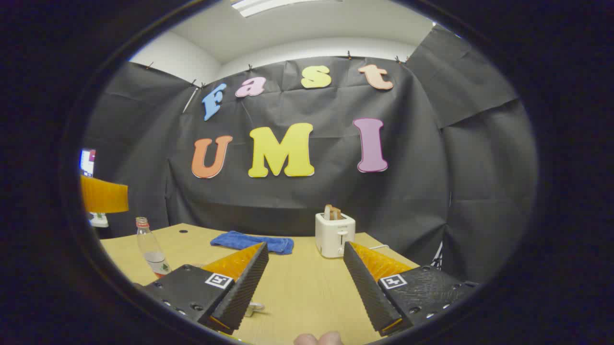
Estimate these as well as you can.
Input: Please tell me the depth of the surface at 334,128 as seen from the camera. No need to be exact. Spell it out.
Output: Seventy-six centimetres.
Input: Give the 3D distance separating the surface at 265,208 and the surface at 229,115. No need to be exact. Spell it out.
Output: Seventy-five centimetres.
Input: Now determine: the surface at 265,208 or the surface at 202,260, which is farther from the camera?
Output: The surface at 265,208.
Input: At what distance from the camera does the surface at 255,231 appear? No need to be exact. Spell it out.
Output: Eighty-three centimetres.
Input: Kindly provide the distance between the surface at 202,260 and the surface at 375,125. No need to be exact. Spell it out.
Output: One hundred six centimetres.
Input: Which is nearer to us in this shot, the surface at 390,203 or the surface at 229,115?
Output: The surface at 390,203.
